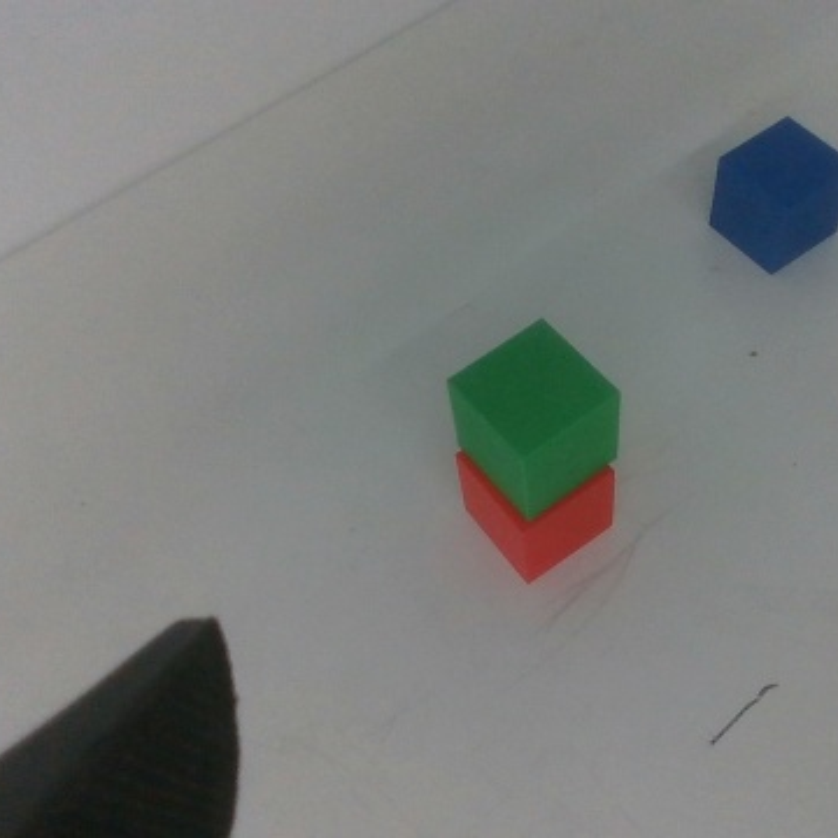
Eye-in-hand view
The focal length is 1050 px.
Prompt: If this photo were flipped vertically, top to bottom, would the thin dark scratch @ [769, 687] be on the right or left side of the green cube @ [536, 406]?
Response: right

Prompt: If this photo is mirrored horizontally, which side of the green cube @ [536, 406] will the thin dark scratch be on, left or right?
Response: left

